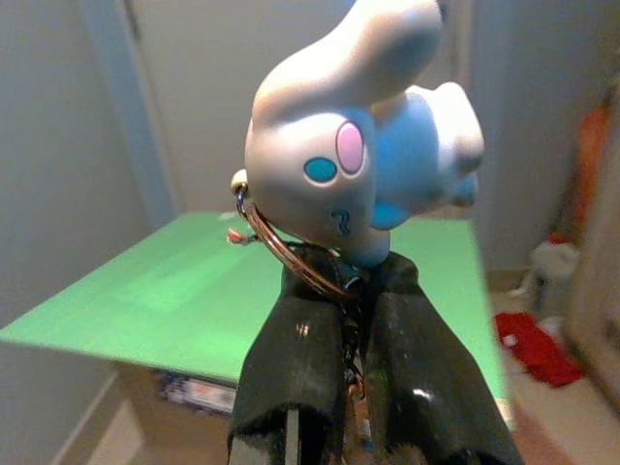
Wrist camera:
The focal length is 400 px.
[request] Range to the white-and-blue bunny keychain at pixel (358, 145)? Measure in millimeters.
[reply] 73 millimeters
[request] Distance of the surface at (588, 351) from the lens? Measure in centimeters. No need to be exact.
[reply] 92 centimeters
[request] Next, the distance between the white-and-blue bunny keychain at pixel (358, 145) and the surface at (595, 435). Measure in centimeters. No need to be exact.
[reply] 108 centimeters
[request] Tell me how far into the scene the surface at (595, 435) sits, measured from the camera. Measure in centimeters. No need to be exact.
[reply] 85 centimeters
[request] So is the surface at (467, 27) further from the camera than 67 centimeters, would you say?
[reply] yes
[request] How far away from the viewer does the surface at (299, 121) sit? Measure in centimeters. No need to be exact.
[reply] 7 centimeters
